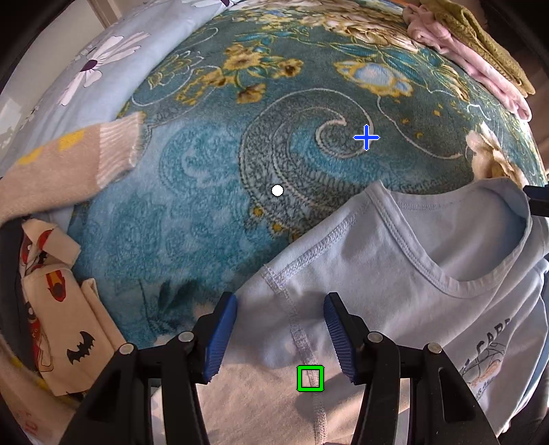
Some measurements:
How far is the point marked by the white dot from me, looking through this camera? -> 14.1 cm
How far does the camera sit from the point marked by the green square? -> 11.2 cm
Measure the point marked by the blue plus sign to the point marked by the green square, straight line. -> 18.0 cm
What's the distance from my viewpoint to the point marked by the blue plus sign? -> 14.4 cm
